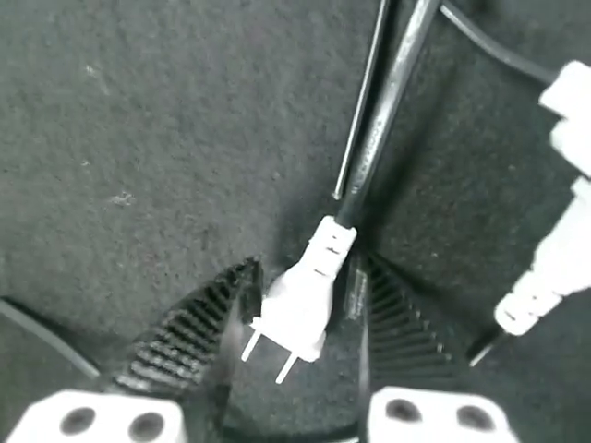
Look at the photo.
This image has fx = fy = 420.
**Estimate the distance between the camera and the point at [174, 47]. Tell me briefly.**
116 mm, roughly.

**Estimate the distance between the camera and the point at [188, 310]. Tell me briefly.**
103 mm, roughly.

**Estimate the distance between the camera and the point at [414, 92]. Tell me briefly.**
101 mm, roughly.

